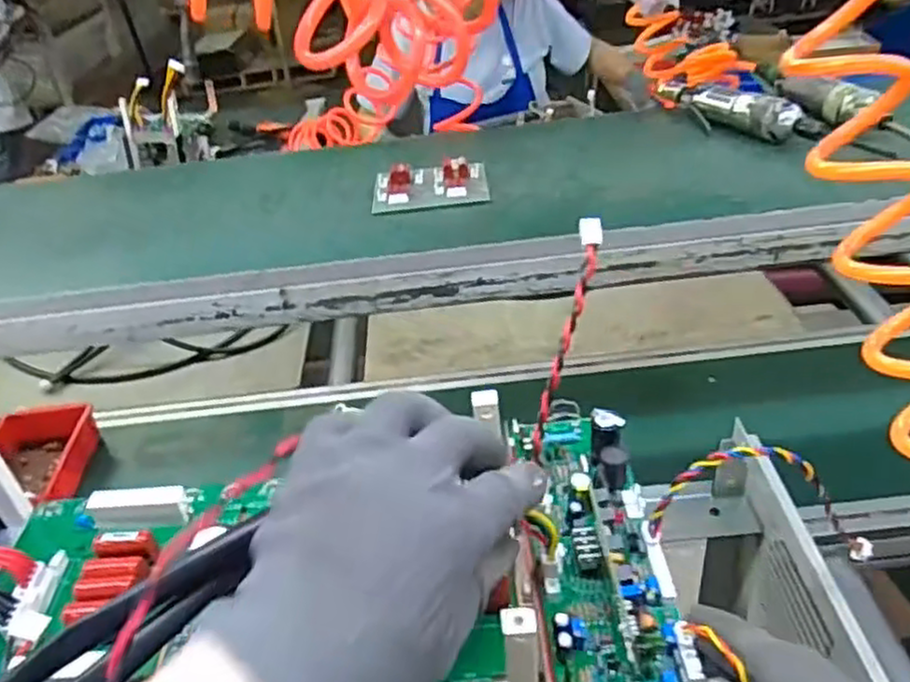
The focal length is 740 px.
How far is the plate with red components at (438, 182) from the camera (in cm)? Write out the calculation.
Edges: (373, 191), (486, 178)
Physical span parallel to the image plane ≈ 11.8 cm
Span in pixels = sqrt((486 - 373)^2 + (191 - 178)^2) = 114 px
Distance = focal length * physical span / span in pixels = 740 * 11.8 / 114 = 76.6 cm
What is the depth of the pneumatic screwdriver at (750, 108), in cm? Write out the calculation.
Edges: (656, 95), (824, 128)
Physical span parallel to the image plane ≈ 18.7 cm
Span in pixels = sqrt((824 - 656)^2 + (128 - 95)^2) = 171 px
Distance = focal length * physical span / span in pixels = 740 * 18.7 / 171 = 80.9 cm
